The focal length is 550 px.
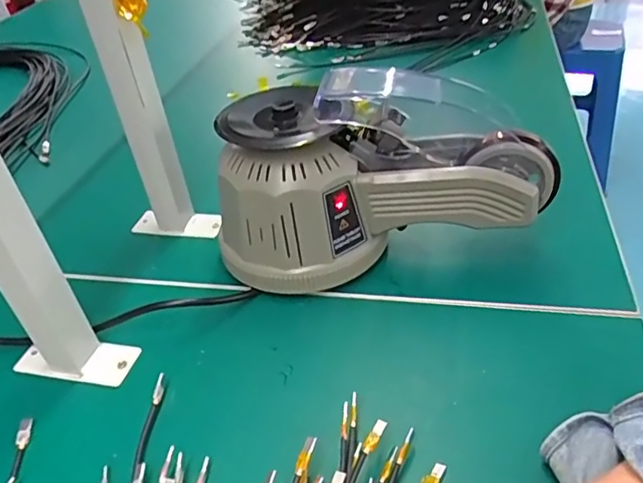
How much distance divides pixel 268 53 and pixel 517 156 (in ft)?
2.268

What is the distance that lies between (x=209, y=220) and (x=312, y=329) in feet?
0.675

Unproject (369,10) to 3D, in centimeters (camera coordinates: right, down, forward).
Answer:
(8.8, -42.1, 100.0)

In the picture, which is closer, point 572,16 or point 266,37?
point 266,37

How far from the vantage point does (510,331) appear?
44.4cm

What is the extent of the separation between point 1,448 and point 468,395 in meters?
0.341

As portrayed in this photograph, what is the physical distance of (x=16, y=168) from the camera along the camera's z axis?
2.533 ft

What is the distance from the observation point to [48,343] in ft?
1.429

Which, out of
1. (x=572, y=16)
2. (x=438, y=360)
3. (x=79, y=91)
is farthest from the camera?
(x=572, y=16)

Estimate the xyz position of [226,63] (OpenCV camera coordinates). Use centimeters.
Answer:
(-19.8, -37.2, 116.6)

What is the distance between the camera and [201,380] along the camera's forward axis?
44.1 centimetres

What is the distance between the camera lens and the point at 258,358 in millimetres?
448

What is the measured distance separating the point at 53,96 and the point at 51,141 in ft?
0.614

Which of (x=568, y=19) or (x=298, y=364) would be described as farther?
(x=568, y=19)

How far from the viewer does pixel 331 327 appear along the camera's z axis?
468 millimetres

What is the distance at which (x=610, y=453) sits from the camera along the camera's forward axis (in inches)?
13.46

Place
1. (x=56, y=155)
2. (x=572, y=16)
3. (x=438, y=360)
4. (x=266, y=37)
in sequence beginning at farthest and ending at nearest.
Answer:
1. (x=572, y=16)
2. (x=266, y=37)
3. (x=56, y=155)
4. (x=438, y=360)

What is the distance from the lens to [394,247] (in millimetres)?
533

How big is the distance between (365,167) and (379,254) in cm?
9.5

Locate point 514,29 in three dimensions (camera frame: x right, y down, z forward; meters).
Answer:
(0.350, -0.384, 0.981)

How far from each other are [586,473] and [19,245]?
1.306 ft

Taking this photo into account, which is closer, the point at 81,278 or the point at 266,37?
the point at 81,278

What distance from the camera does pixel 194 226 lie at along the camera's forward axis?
61.3cm
